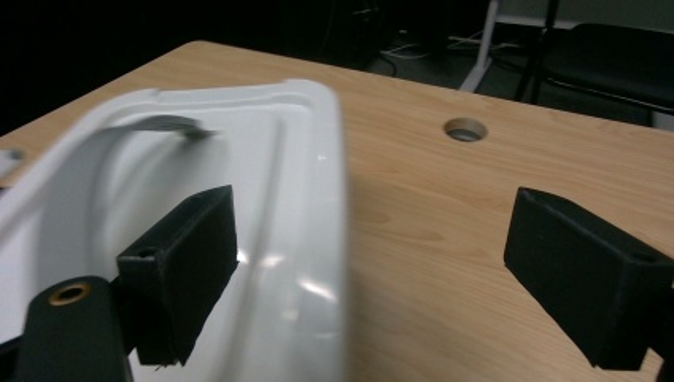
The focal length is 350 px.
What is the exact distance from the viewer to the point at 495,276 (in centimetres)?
26.8

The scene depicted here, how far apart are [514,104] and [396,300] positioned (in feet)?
1.032

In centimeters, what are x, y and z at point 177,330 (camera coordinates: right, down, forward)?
(-3.1, 2.7, 6.6)

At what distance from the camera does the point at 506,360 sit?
0.735 feet

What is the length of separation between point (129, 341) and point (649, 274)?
9.5cm

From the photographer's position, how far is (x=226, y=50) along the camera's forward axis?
62.9 centimetres

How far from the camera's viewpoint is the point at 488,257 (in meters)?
0.280

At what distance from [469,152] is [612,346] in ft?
1.080

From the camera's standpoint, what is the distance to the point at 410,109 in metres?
0.443

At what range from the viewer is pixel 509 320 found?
9.54 inches

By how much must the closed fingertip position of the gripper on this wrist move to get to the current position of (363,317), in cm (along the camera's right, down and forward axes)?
(1.1, 8.6, 14.0)

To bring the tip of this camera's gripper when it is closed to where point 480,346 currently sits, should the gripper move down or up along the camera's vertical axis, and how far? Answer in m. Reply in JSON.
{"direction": "down", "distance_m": 0.098}

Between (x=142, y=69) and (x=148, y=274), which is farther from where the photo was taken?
(x=142, y=69)

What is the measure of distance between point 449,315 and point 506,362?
4.4 centimetres

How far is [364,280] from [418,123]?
225 mm

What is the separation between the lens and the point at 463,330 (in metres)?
0.240

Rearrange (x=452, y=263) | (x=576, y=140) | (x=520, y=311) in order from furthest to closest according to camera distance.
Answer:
(x=576, y=140) → (x=452, y=263) → (x=520, y=311)

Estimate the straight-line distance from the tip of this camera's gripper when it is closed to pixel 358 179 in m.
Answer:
0.246

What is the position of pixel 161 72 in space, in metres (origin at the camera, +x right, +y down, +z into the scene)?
(-0.296, -0.200, 0.582)

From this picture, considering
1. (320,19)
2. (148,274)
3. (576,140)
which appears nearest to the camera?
(148,274)

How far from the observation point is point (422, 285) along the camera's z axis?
0.875ft

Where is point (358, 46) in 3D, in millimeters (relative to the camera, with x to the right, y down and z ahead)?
(117, -765, 1838)

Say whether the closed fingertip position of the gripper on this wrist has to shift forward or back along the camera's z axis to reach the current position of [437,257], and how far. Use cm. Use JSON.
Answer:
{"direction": "forward", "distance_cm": 17.2}

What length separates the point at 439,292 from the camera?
262mm

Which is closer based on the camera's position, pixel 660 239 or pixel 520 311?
pixel 520 311

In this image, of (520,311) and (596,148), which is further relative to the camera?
(596,148)
